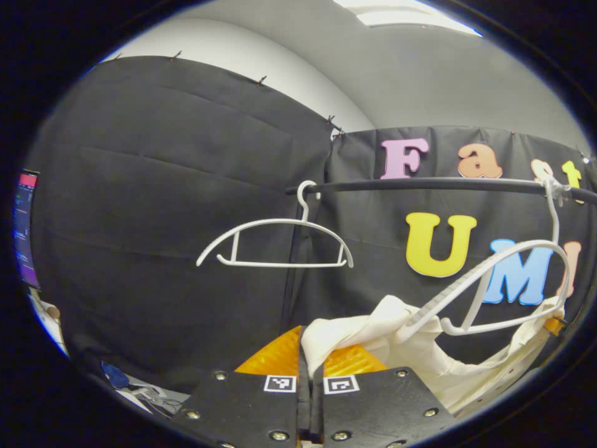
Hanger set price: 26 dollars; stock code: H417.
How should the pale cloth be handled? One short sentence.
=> Grip it gently by an edge so it doesn't snag or tear.
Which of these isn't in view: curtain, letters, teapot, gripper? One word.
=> Teapot
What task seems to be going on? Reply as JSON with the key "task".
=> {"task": "handling a garment on a clothes hanger"}
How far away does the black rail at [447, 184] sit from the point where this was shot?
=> It's roughly 216 millimetres from the lens.
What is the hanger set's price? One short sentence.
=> The hanger set costs 26 dollars.
